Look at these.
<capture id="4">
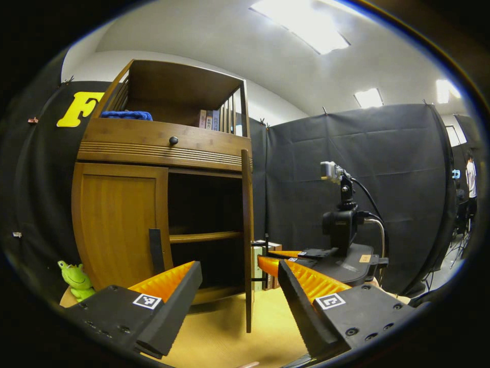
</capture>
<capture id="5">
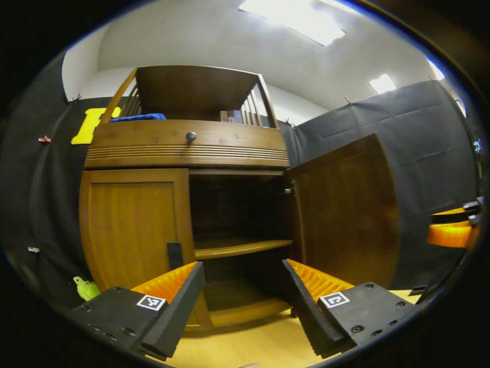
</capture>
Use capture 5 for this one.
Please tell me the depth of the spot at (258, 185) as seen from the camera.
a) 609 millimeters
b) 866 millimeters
a
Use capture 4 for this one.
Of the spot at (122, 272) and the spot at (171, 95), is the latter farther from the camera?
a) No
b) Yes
b
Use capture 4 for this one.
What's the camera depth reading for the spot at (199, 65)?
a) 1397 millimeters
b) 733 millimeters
a
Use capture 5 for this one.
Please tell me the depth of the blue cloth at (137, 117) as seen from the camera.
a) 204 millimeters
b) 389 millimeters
b
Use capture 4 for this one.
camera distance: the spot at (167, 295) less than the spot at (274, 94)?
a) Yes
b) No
a
